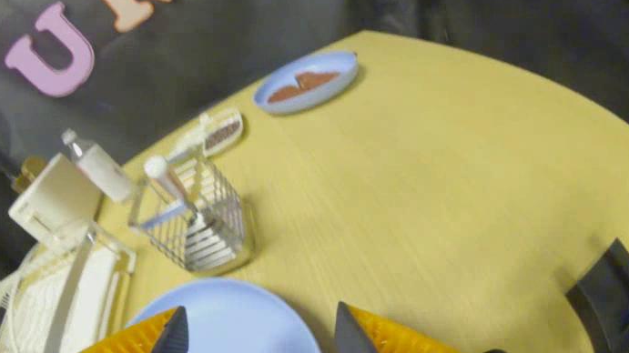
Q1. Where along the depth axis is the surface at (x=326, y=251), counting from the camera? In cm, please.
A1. It's 25.8 centimeters away.

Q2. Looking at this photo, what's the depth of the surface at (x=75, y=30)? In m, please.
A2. 0.523 meters, roughly.

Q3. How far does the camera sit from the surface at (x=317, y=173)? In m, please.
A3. The depth is 0.341 meters.

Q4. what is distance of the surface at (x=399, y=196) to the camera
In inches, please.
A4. It's about 10.9 inches away.

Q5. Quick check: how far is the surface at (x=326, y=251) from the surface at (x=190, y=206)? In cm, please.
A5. It comes to 12.6 centimeters.

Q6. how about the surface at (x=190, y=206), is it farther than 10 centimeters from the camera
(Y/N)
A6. Y

